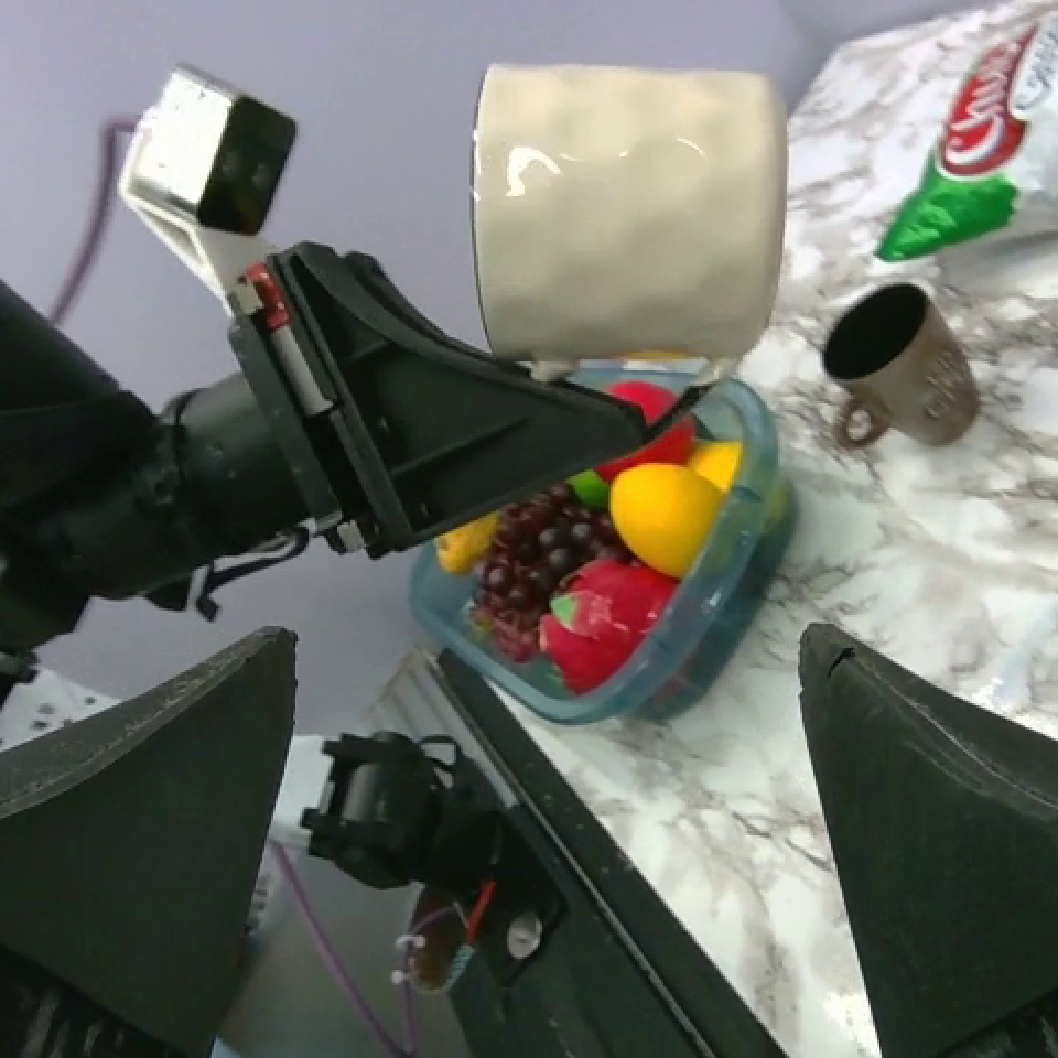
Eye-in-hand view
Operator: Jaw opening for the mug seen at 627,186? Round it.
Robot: Around 8 cm, I'd say.
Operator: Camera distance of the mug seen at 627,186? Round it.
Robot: The mug seen at 627,186 sits about 23 cm away.
